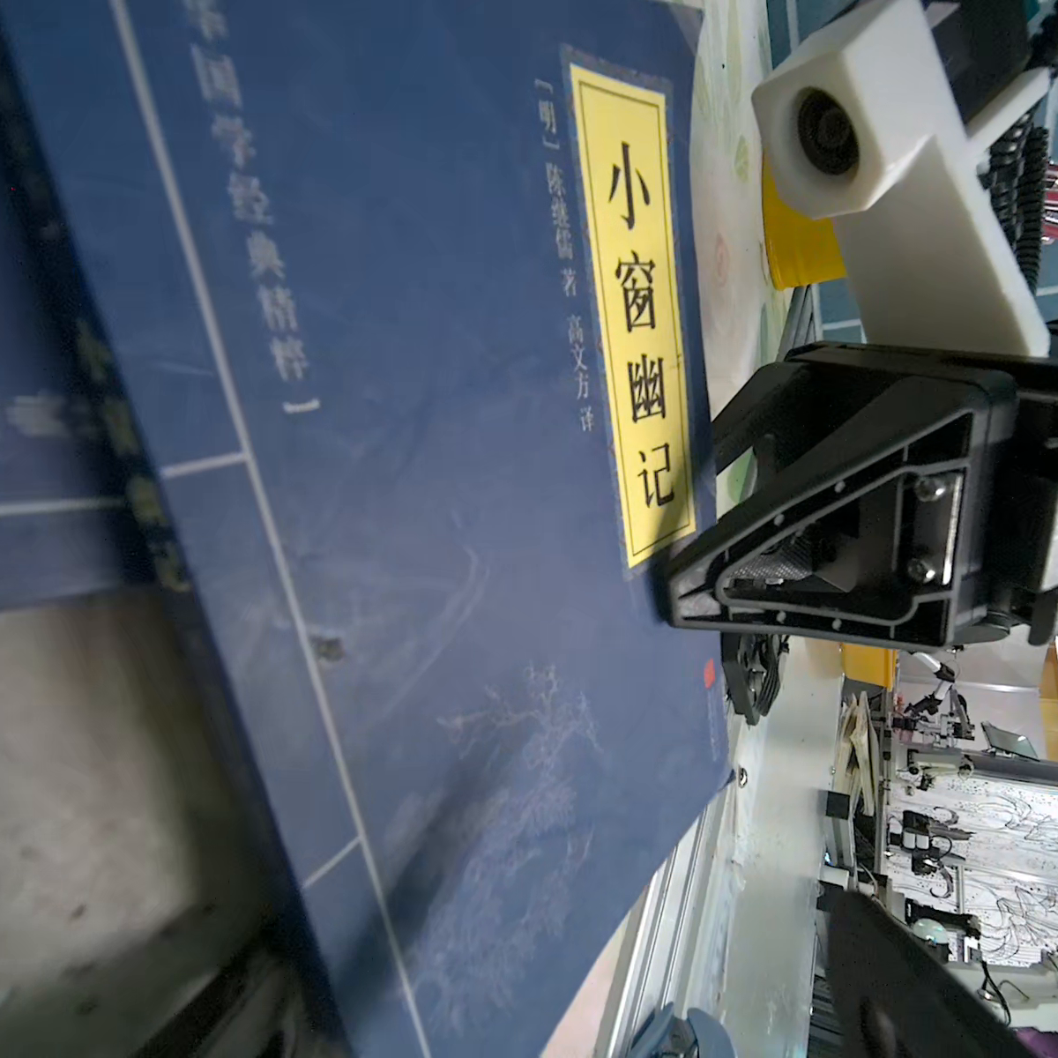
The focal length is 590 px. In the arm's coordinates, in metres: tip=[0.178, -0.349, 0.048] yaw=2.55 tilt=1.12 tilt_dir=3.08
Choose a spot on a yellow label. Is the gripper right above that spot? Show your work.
Yellow label: pixel (617, 112)
Where the gripper would land: (460, 890)
Offset right in the picture ≈ 0.038 m
Offset up in the picture ≈ 0.148 m
Picture right, in the arm's axes = (cos(yaw), sin(yaw)) = (cos(2.55), sin(2.55)) = (-0.830, 0.558)
Picture up, in the arm's axes = (-sin(yaw), cos(yaw)) = (-0.558, -0.830)
Move = offset right · picture right + offset up · picture up = 0.038 · (-0.830, 0.558) + 0.148 · (-0.558, -0.830) = (-0.114, -0.102) m
Goal = tip + move = (0.178, -0.349) + (-0.114, -0.102) = (0.064, -0.451) m
Distance to move = √((-0.114)² + (-0.102)²) = 0.153 m
Lined up (within 0.02 m)? 0.153 ≥ 0.02, so no
